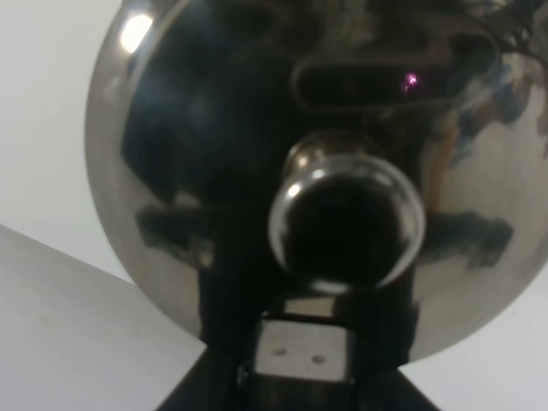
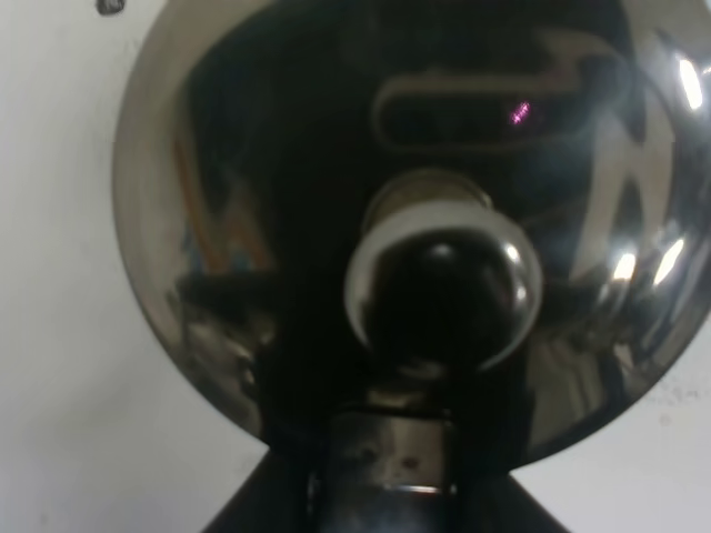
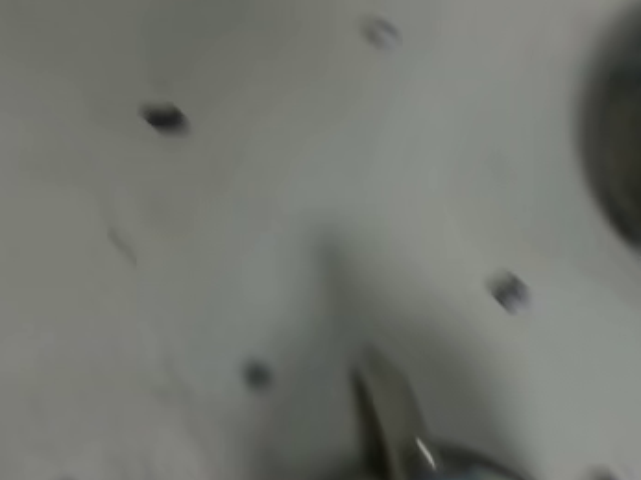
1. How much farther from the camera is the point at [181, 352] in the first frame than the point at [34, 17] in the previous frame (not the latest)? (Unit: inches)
9.4
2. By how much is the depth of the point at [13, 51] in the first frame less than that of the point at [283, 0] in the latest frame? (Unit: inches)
1.8
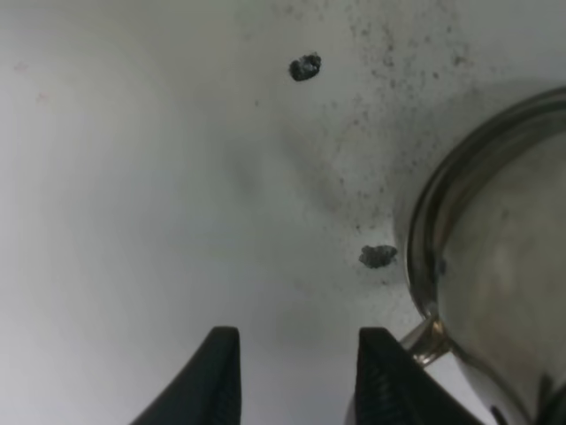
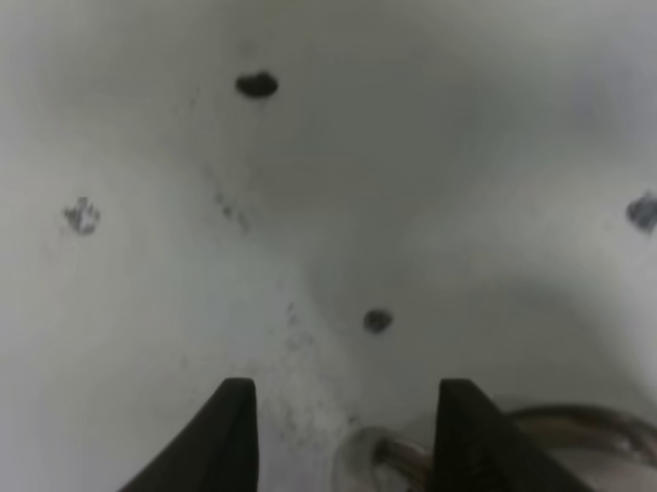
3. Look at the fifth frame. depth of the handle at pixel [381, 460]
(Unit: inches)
7.3
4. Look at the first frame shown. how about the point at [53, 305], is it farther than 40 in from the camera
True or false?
False.
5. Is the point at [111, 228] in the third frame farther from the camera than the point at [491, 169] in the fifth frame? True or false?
True.
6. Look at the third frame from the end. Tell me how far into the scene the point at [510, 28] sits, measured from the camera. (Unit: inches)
12.5
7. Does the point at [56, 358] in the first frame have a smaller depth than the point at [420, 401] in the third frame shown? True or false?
False.
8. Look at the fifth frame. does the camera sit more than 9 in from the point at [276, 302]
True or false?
False.
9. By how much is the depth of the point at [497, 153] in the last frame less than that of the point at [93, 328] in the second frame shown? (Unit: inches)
1.7
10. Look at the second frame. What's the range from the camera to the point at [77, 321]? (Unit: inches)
8.3
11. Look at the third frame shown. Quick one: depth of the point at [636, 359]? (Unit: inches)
12.7
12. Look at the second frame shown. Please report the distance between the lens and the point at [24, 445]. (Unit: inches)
8.4
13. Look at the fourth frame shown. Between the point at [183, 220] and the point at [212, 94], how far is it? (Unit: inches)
1.6
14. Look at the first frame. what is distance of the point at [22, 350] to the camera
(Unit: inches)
16.2
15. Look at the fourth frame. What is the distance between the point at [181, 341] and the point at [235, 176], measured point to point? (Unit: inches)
2.5
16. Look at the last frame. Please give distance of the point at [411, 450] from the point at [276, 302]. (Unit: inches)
2.3
